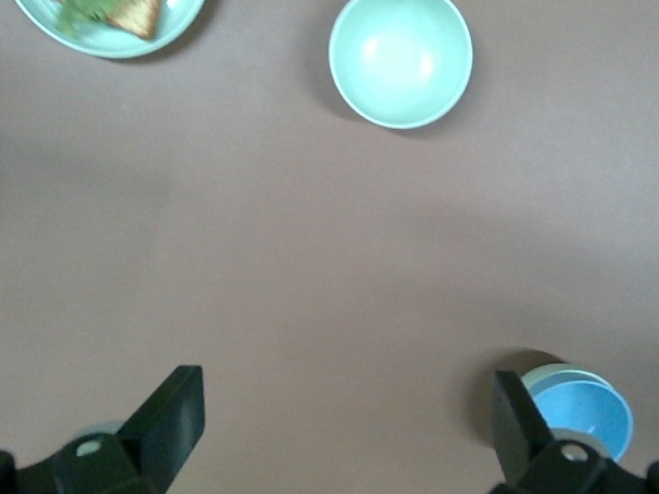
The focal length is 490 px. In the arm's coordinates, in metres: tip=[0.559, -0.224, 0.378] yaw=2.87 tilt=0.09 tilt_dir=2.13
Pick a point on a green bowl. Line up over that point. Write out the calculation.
Green bowl: at (402, 47)
Spot straight below the gripper: (347, 217)
Error right in the picture ≈ 0.062 m
Error up in the picture ≈ 0.178 m
Picture right, in the arm's axes = (cos(yaw), sin(yaw)) = (cos(2.87), sin(2.87)) = (-0.963, 0.268)
Picture up, in the arm's axes = (-sin(yaw), cos(yaw)) = (-0.268, -0.963)
Move = error right × picture right + error up × picture up = 0.062 × (-0.963, 0.268) + 0.178 × (-0.268, -0.963) = (-0.107, -0.155) m
Target = tip + move = (0.559, -0.224) + (-0.107, -0.155) = (0.452, -0.379) m
Length of the move = √((-0.107)² + (-0.155)²) = 0.188 m
Already lined up (within 0.02 m)? 0.188 ≥ 0.02, so no
